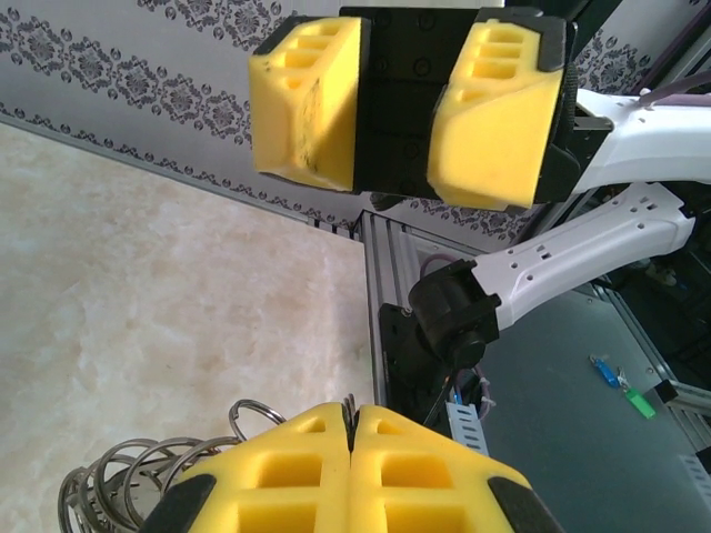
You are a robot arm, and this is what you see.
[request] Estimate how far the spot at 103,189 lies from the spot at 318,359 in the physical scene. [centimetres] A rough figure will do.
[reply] 33 cm
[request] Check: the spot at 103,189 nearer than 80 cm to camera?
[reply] yes
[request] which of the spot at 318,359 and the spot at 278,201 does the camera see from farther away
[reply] the spot at 278,201
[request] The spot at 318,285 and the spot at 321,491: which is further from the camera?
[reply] the spot at 318,285
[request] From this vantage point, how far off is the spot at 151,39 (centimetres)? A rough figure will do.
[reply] 56 cm
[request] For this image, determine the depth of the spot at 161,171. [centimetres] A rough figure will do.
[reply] 63 cm
